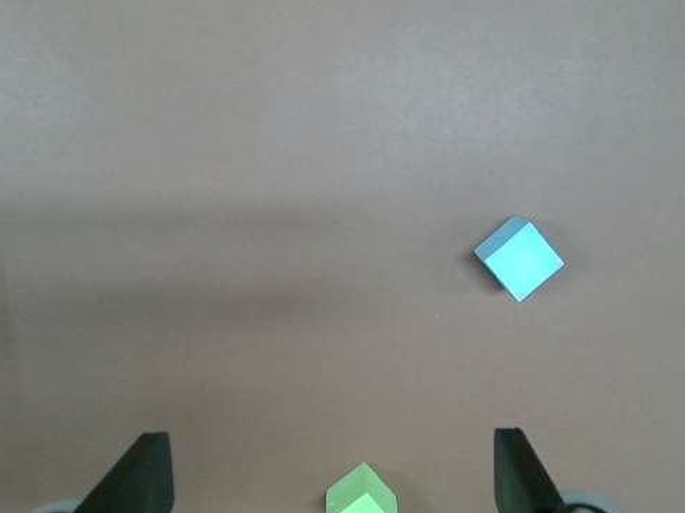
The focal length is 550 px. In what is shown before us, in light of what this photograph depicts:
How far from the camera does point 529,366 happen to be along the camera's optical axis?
2.073 ft

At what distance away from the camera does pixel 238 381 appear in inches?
25.44

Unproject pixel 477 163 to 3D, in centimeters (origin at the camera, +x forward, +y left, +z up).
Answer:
(58.8, -14.7, 10.1)

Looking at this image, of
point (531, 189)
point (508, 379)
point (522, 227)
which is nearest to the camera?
point (522, 227)

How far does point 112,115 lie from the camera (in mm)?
591

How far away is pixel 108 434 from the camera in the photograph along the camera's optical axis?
2.181 feet

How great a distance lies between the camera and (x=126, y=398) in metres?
0.655

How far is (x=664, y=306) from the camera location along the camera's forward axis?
2.008 feet

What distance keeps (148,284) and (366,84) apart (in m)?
0.327

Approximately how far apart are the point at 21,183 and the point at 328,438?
1.466 ft

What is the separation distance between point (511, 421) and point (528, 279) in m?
0.197

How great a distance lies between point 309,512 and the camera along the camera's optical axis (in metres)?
0.678

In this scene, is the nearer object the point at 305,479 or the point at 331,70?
the point at 331,70

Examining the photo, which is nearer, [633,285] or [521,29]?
[521,29]

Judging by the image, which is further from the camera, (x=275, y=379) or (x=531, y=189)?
(x=275, y=379)

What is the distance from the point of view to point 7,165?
605mm

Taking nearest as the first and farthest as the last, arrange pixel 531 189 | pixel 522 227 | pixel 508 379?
1. pixel 522 227
2. pixel 531 189
3. pixel 508 379

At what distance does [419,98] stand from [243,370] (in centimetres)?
36.4

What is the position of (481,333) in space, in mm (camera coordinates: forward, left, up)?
(626, -160, -89)

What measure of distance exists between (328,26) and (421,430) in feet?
1.534

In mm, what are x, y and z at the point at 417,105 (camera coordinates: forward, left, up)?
(578, -81, 161)

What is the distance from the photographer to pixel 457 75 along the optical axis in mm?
570

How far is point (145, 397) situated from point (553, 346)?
1.567 feet
